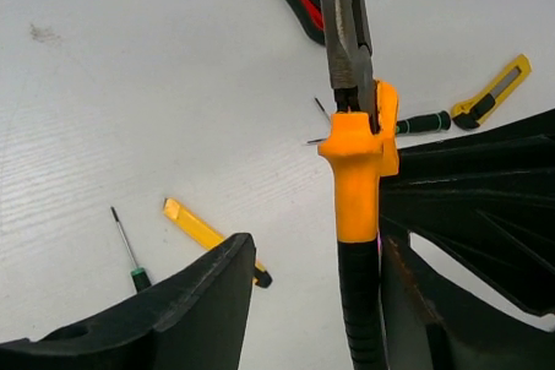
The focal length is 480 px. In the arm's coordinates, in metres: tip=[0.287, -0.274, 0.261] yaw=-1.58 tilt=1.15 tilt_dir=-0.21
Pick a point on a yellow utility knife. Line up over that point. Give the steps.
Yellow utility knife: at (491, 94)
Spot straight below the gripper: (315, 245)
Gap right in the image ~ 0.272 m
Gap up in the image ~ 0.188 m
Image right, in the arm's axes = (cos(yaw), sin(yaw)) = (cos(-1.58), sin(-1.58)) = (-0.009, -1.000)
Image up, in the arm's axes = (-sin(yaw), cos(yaw)) = (1.000, -0.009)
Move = gap right * image right + gap up * image up = 0.272 * (-0.009, -1.000) + 0.188 * (1.000, -0.009) = (0.186, -0.274) m
Goal = tip + move = (0.287, -0.274) + (0.186, -0.274) = (0.473, -0.548) m
Distance to move = sqrt(0.186**2 + (-0.274)**2) = 0.331 m
Lined up already (within 0.02 m)? 0.331 >= 0.02, so no
